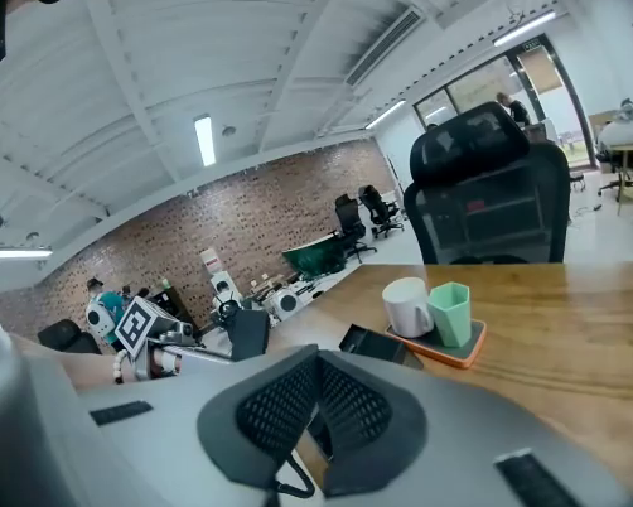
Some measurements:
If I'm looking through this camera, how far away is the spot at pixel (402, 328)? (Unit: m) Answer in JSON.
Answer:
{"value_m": 0.315}
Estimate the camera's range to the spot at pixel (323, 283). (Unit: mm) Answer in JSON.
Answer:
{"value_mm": 2914}
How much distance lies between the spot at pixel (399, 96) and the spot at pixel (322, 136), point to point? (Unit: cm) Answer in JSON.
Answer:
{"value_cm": 189.3}
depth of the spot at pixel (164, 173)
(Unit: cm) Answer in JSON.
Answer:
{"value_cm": 244.9}
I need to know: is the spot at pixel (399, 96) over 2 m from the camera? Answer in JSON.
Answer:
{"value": true}
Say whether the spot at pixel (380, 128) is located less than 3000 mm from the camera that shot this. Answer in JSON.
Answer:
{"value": false}
